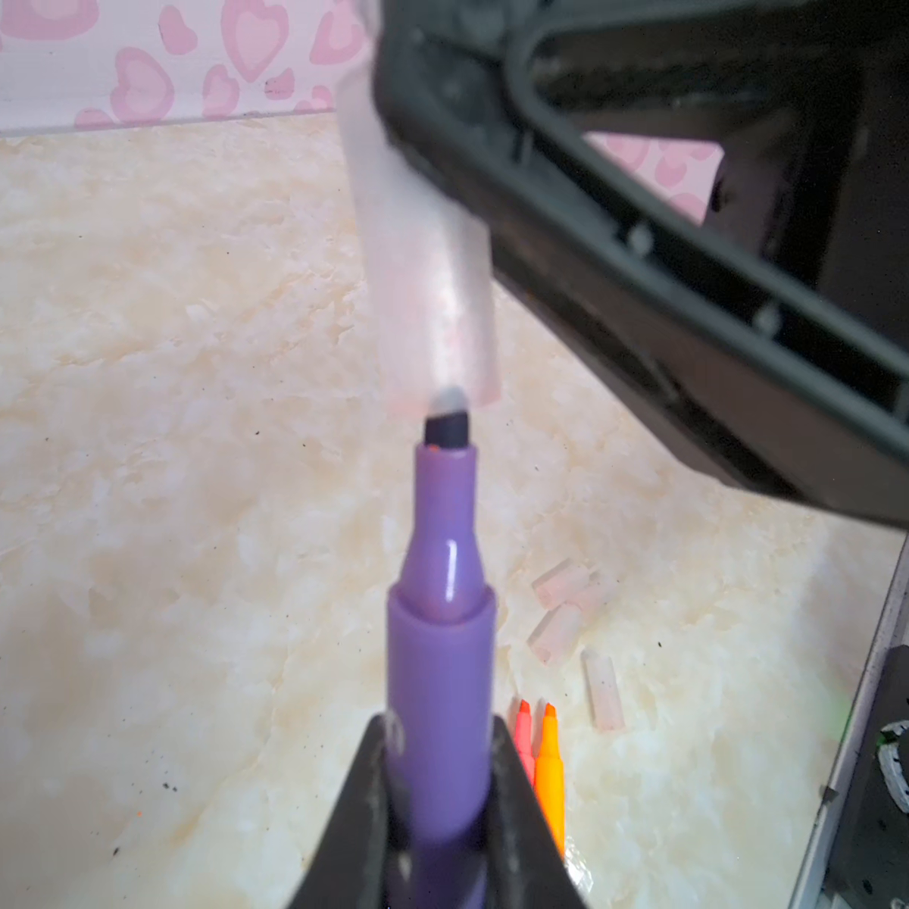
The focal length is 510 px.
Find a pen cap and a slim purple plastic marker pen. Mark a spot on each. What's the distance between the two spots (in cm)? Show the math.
Pen cap: at (424, 244), depth ≈ 5.7 cm
Slim purple plastic marker pen: at (429, 588), depth ≈ 6.3 cm
Gap across the image ≈ 3.8 cm
Depth gap = 6.3 − 5.7 = 0.6 cm
Total distance = √(gap across the image² + depth gap²) = √(3.8² + 0.6²) = 3.8 cm
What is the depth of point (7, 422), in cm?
28.3
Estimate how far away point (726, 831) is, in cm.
28.4
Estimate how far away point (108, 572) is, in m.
0.259
